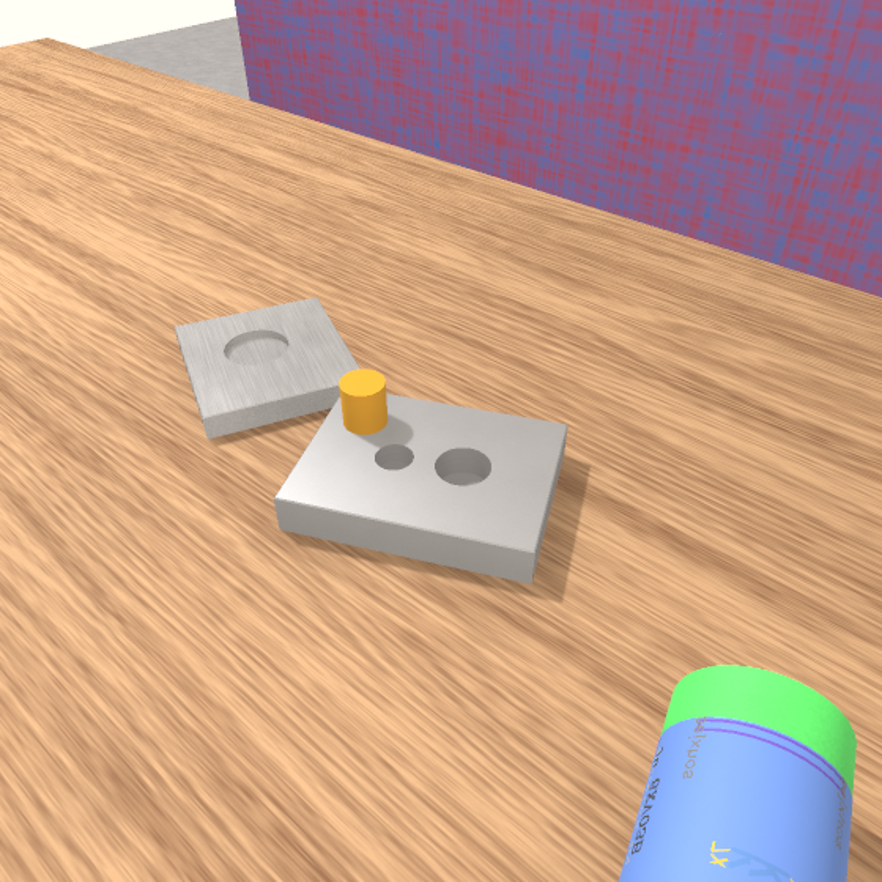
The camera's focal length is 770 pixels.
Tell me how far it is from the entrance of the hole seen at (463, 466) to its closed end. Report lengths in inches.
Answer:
0.5in
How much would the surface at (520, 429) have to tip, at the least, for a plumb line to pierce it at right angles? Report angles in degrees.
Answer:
0 degrees
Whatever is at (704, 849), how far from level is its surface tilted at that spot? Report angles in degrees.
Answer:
24 degrees
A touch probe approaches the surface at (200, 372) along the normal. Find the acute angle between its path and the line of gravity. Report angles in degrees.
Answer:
0 degrees
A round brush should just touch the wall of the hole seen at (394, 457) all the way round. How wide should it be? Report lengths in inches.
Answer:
0.6in
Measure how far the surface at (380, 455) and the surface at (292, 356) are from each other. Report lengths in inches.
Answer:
3.1in
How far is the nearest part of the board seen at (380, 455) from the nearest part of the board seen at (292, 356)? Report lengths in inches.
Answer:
0.3in
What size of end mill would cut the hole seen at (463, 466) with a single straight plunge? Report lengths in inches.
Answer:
0.8in
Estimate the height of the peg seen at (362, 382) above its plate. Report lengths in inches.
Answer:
0.7in
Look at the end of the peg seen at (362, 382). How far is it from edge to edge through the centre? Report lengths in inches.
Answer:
0.7in
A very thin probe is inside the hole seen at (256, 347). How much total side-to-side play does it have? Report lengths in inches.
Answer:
1.1in
